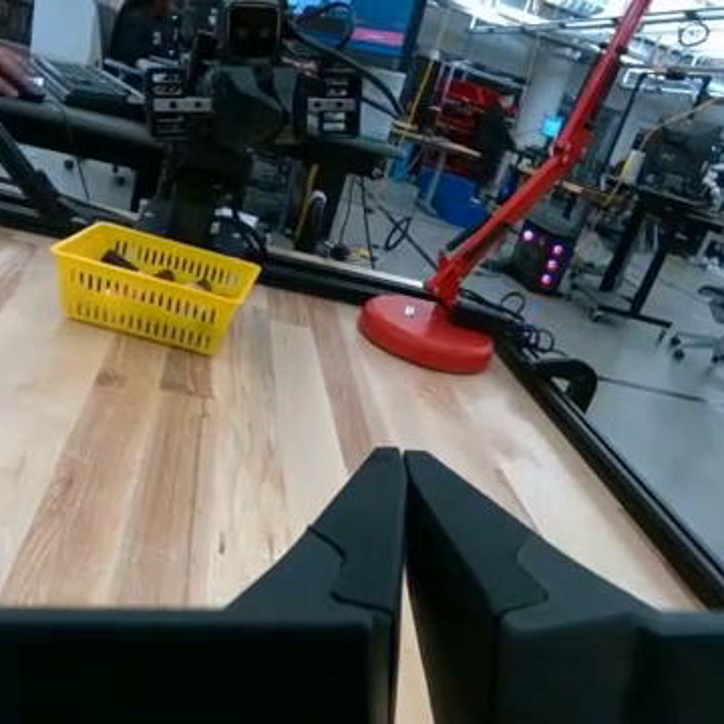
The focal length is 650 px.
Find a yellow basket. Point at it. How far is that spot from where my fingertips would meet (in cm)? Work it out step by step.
Where the fingertips would meet: pixel (404, 476), depth ≈ 10.9 cm
Yellow basket: pixel (123, 300), depth ≈ 52.0 cm
Ahead = object depth - fingertip depth = 52.0 - 10.9 = 41.1 cm
Right of the fingertips ≈ -18.5 cm
Down from the fingertips ≈ -7.0 cm
Total distance = √(ahead² + right² + down²) = √(41.1² + (-18.5)² + (-7.0)²) = 45.6 cm
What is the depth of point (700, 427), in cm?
330.3
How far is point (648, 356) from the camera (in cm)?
421.4
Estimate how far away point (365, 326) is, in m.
0.687
